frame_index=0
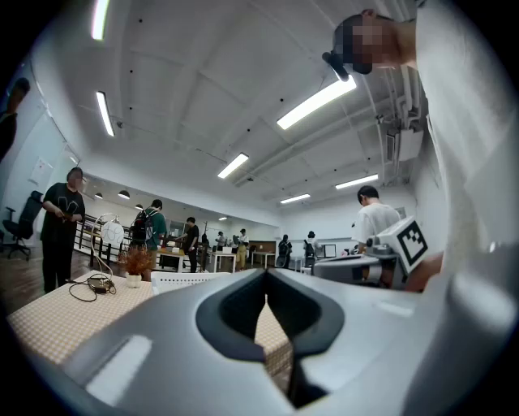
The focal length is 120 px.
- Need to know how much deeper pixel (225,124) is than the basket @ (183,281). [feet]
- about 6.8 ft
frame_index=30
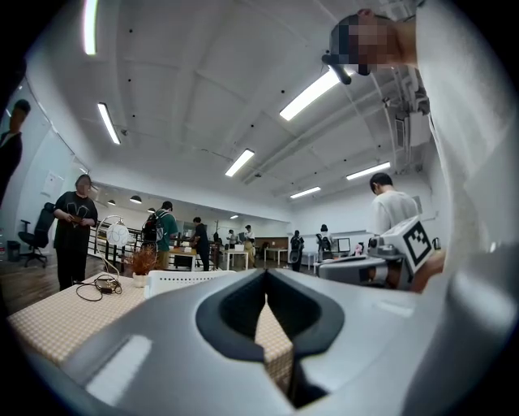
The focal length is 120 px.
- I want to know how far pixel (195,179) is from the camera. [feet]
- about 12.0 ft
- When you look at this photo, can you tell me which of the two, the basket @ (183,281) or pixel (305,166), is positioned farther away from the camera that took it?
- pixel (305,166)
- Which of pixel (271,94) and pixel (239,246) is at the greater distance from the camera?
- pixel (239,246)
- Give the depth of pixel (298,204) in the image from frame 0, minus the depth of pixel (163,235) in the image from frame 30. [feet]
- 12.7 ft
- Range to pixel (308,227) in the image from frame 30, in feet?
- about 16.6 ft
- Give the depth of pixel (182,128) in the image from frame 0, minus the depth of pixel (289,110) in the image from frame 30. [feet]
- 3.5 ft
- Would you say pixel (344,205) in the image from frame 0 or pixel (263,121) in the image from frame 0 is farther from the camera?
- pixel (344,205) in the image from frame 0
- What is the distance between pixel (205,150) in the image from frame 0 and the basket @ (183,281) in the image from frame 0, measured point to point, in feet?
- about 12.2 ft
